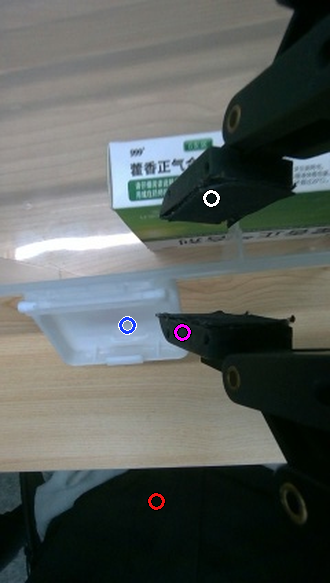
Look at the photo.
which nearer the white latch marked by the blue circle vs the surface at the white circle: The surface at the white circle
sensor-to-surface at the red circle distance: 26.4 cm
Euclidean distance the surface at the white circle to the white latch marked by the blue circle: 8.8 cm
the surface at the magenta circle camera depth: 8.8 cm
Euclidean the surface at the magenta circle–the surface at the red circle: 24.9 cm
